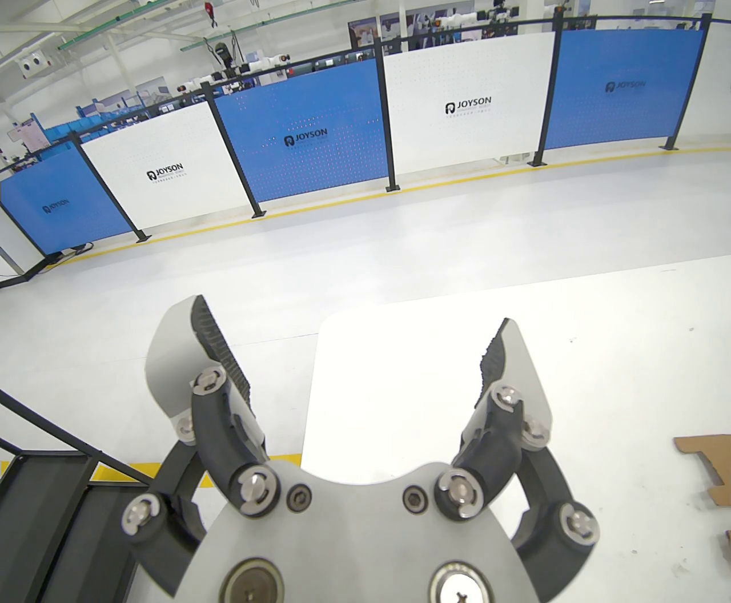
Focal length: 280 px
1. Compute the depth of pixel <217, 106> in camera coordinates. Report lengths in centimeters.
roughly 231.6 centimeters
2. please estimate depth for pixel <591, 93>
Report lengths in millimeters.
roughly 2215 millimeters
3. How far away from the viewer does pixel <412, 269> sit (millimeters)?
roughly 1797 millimeters
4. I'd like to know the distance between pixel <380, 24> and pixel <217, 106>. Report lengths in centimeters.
roughly 327.4 centimeters
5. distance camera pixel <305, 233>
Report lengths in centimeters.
roughly 239.9 centimeters
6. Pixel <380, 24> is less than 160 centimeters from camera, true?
no
